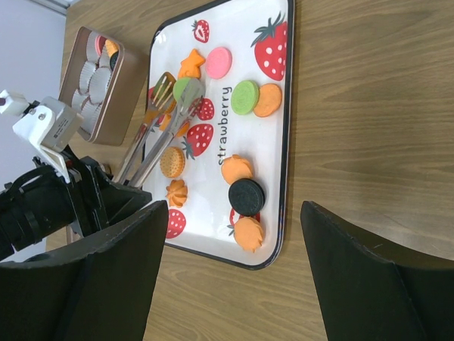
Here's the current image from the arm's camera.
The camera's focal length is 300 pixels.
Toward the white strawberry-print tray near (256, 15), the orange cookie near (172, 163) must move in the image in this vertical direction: up.
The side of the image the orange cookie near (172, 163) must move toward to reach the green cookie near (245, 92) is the right.
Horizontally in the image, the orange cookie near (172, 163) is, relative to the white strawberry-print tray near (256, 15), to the left.
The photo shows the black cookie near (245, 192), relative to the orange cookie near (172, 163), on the right.
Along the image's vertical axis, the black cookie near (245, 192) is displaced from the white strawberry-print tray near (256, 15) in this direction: down.
